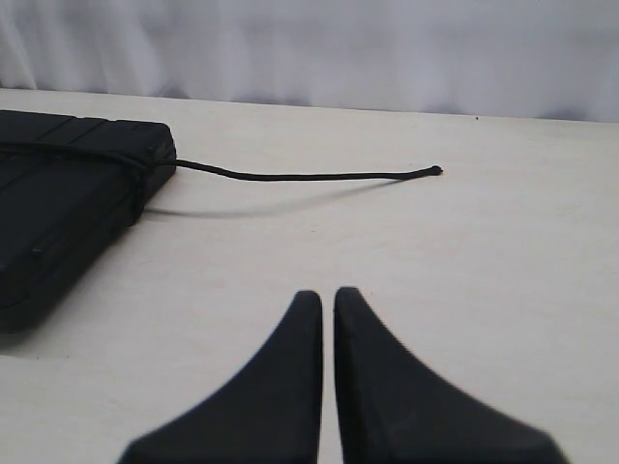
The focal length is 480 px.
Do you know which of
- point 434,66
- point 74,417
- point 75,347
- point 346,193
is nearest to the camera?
point 74,417

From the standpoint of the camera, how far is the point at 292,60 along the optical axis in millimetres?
707

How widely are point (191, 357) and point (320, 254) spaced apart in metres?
0.149

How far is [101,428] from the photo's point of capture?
291mm

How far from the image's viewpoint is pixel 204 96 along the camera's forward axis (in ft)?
2.498

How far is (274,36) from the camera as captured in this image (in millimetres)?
694

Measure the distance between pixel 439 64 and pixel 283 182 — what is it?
0.993 ft

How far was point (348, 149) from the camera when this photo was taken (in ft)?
2.015

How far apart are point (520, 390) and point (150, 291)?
283mm

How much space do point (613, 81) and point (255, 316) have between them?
0.597 metres

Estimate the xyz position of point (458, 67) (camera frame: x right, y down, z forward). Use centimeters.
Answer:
(21.0, -20.5, 67.1)

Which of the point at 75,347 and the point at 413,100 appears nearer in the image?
the point at 75,347

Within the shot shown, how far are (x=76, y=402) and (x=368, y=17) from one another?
569 mm

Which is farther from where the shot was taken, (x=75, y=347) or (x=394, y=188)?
(x=394, y=188)

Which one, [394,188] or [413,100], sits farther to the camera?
[413,100]

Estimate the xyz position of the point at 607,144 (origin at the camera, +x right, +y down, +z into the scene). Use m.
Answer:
(0.393, -0.091, 0.632)

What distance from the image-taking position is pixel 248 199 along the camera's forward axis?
511 mm

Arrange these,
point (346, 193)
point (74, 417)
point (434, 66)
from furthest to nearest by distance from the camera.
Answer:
point (434, 66) > point (346, 193) > point (74, 417)

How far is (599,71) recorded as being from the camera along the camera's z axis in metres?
0.648

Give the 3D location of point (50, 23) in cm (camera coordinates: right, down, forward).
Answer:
(-39.2, -28.9, 73.1)

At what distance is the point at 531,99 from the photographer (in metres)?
0.682

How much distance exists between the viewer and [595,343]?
1.148 feet

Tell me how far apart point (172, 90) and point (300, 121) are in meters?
0.226
